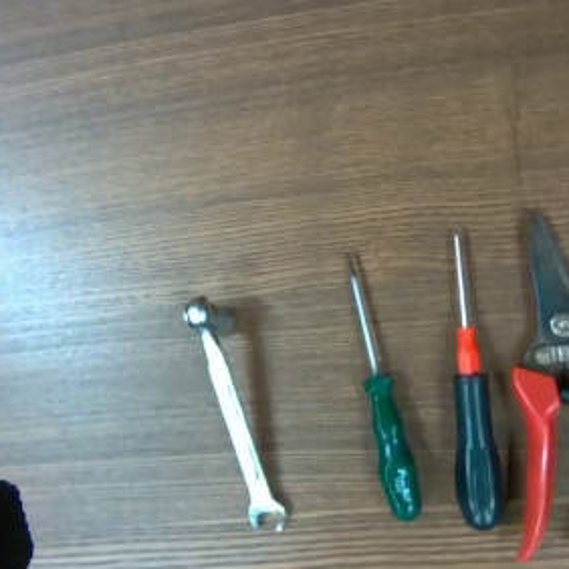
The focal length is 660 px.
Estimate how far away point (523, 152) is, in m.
0.34
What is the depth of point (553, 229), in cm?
33.3
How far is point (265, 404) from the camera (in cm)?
35.0
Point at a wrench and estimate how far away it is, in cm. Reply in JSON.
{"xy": [208, 319], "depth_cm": 32.8}
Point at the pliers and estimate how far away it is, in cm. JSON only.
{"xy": [565, 372], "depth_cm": 31.8}
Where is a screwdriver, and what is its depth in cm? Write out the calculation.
Position in the image: (400, 481)
Edges: (349, 274), (410, 518)
Size in pixels = sqrt((410 - 349)**2 + (518 - 274)**2) = 252 px
Actual size ~ 12.7 cm
Depth = focal length * actual size / size in pixels = 660 * 12.7 / 252 = 33.3 cm
